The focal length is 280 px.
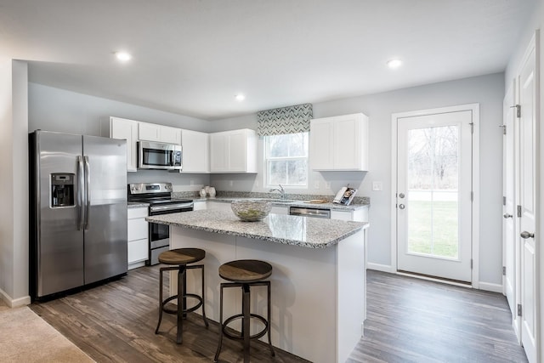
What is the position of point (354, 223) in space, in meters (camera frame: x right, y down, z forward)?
(0.67, 0.34, 2.29)

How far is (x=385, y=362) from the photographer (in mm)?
1956

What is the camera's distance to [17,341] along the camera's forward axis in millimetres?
2248

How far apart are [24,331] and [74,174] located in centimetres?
152

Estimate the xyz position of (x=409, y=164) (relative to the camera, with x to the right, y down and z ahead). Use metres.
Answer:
(1.81, -0.22, 3.72)

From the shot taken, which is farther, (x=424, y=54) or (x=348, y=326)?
(x=424, y=54)

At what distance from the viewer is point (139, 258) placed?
400 cm

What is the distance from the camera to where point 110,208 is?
3.44 m

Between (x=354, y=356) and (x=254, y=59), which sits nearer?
(x=354, y=356)

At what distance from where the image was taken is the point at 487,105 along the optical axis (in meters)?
3.24

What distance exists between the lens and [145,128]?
173 inches

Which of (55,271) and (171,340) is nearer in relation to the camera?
(171,340)

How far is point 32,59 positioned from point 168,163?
7.08 ft

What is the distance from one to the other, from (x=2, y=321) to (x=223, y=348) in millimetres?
2103

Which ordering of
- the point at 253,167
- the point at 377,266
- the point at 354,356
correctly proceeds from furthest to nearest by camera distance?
the point at 253,167, the point at 377,266, the point at 354,356

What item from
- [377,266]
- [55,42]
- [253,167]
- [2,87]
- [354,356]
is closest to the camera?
[354,356]

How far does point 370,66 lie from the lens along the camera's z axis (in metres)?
3.00

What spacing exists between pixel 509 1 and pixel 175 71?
2947 millimetres

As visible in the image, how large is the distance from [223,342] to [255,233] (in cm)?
101

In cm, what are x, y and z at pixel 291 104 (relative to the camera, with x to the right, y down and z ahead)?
(31, -125, 455)

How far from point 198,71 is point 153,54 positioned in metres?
0.56

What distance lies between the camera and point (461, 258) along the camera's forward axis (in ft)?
11.2

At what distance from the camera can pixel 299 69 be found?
121 inches
